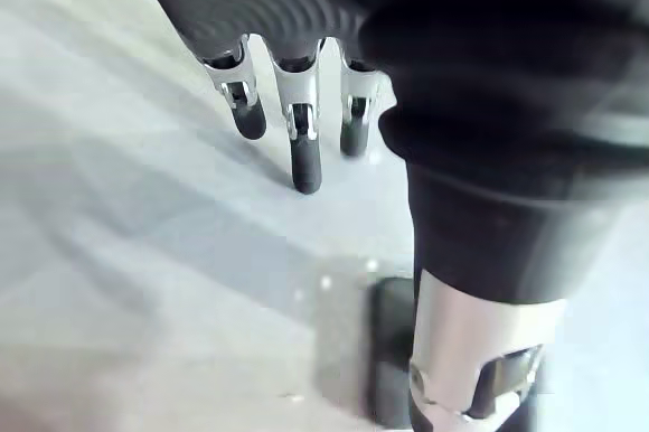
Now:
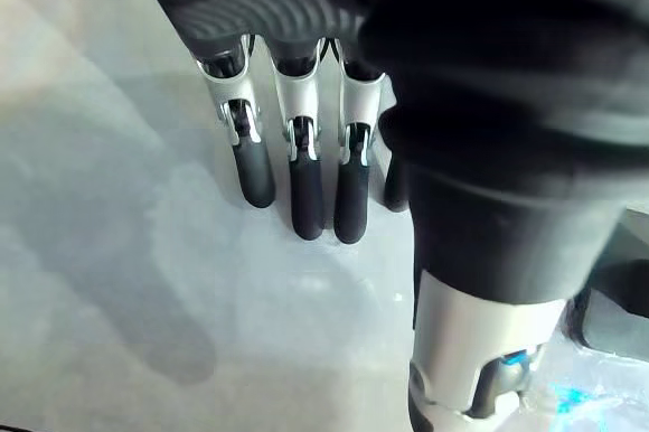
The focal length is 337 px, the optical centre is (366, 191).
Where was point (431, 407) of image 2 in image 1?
on the gripper
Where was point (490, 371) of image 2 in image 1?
on the gripper
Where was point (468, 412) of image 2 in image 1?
on the gripper
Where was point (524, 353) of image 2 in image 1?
on the gripper
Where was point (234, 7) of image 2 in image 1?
on the gripper
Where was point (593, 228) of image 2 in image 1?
on the gripper
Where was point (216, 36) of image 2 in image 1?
on the gripper
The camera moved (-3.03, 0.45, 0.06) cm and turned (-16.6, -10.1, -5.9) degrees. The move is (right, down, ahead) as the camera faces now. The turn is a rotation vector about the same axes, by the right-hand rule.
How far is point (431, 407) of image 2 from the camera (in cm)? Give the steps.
In image 1: it moves with the camera, so can't triangulate
Estimated depth ≈ 7.1 cm
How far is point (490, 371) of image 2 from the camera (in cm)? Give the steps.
In image 1: it moves with the camera, so can't triangulate
Estimated depth ≈ 5.9 cm
